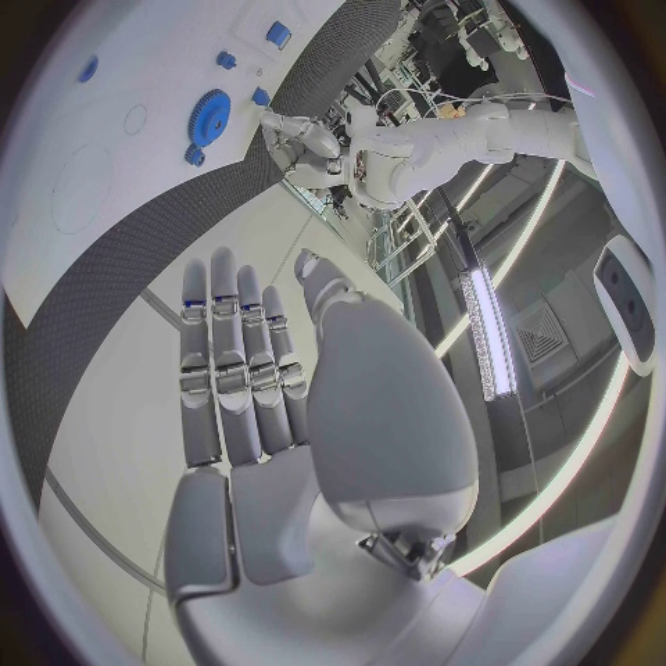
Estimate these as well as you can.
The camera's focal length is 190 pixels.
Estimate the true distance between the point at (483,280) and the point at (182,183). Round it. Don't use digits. Eighty-four centimetres.
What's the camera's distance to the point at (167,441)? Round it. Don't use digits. Seventy-four centimetres.
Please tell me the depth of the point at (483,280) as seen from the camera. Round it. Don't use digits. Fifty-two centimetres.
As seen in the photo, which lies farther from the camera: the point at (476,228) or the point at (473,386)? The point at (476,228).
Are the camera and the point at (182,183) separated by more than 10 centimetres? Yes.
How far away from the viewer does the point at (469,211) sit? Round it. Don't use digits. Two hundred seventy-seven centimetres.
